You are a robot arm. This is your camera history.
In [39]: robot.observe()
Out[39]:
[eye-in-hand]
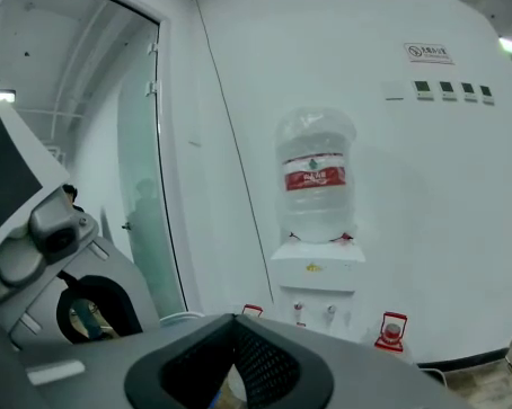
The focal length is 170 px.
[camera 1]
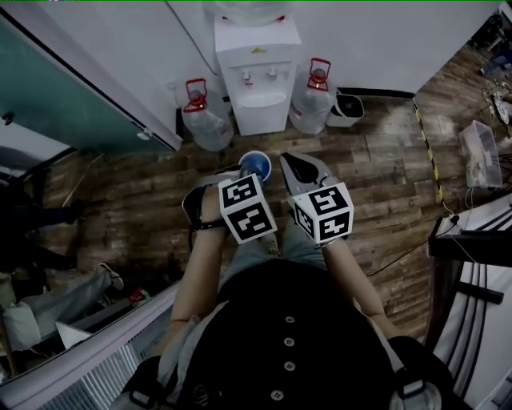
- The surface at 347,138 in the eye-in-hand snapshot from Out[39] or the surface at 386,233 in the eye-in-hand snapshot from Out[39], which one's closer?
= surface at 347,138 in the eye-in-hand snapshot from Out[39]
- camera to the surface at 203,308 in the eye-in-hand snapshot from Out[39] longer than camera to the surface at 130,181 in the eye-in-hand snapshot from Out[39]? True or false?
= False
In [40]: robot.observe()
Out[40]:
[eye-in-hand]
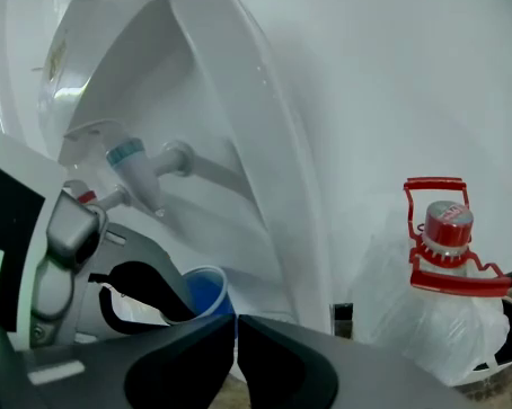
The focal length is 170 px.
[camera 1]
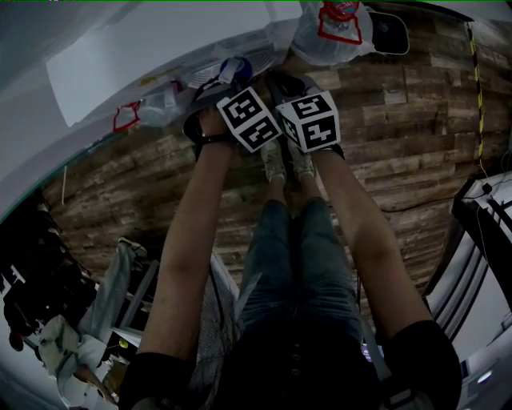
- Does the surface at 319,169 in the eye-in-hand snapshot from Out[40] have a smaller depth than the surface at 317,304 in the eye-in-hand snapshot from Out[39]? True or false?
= True
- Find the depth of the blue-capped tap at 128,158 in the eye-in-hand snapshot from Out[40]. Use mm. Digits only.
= 83
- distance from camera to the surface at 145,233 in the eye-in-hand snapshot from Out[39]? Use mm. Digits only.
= 908
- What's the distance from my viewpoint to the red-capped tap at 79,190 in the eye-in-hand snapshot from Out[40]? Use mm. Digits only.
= 126
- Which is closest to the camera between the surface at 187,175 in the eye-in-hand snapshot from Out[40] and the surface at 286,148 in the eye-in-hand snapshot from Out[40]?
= surface at 286,148 in the eye-in-hand snapshot from Out[40]
